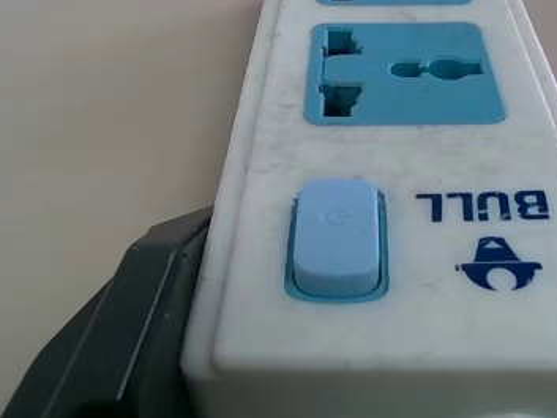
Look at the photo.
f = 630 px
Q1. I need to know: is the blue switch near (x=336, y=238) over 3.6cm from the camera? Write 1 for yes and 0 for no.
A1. 1

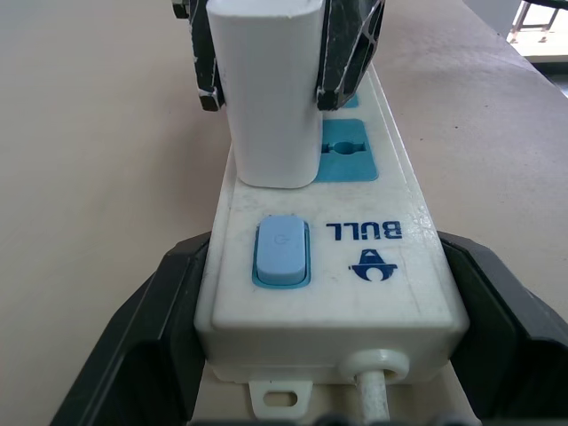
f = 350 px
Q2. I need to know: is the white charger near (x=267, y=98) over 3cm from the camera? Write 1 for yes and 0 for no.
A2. 1

